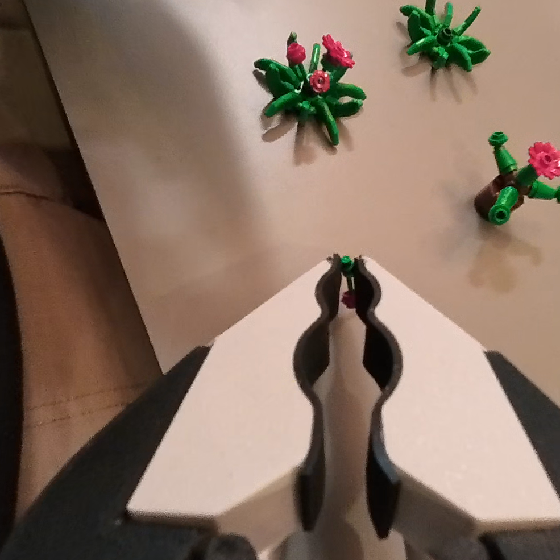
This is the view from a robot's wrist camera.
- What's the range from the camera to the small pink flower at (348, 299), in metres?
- Around 0.128 m.
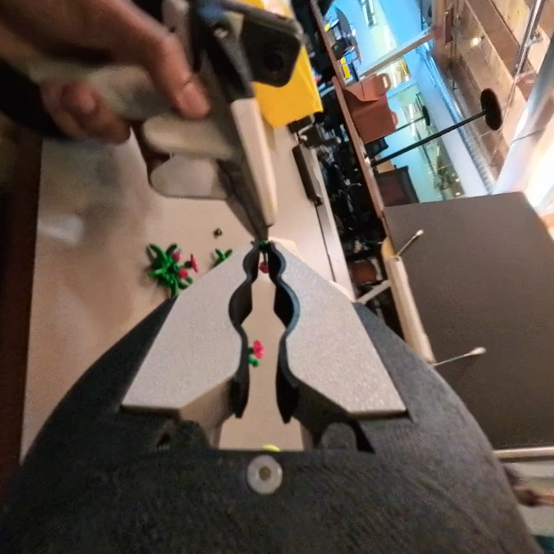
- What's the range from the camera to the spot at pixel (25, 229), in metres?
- Around 0.155 m.
